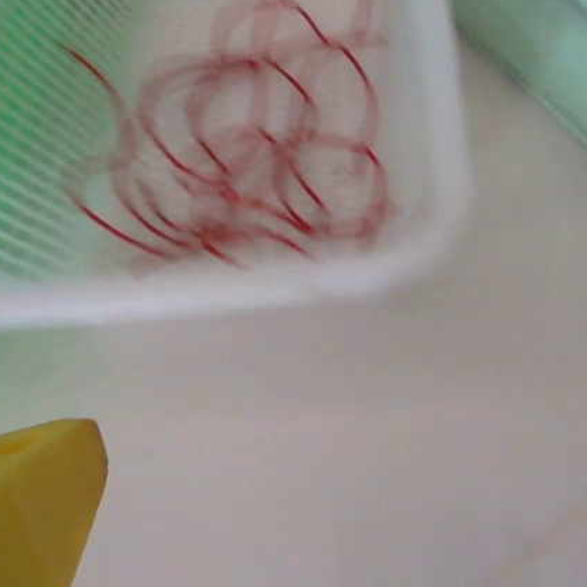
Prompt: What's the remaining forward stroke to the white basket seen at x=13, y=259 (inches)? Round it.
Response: Around 7 in to go.

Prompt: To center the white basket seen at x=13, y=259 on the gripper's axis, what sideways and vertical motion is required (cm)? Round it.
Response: The gripper should go 19 cm left and 6 cm down.

